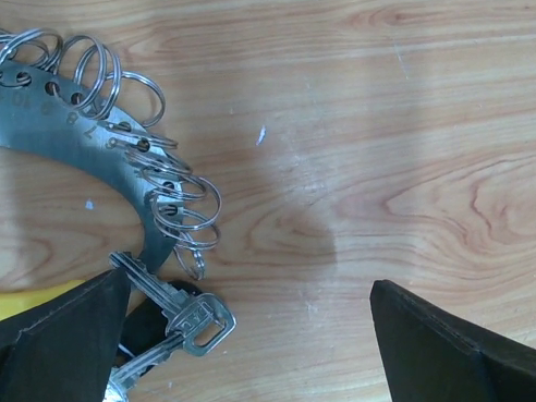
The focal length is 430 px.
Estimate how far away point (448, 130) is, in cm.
16.5
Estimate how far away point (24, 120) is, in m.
0.13
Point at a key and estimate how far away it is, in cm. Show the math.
Pixel: (190, 314)
Edge pixels: (136, 259), (218, 341)
Size in the image = sqrt((218 - 136)**2 + (341 - 259)**2) = 116 px
Real size ~ 4.6 cm
Distance = focal length * real size / size in the image = 430 * 4.6 / 116 = 17.1 cm
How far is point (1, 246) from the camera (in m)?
0.14
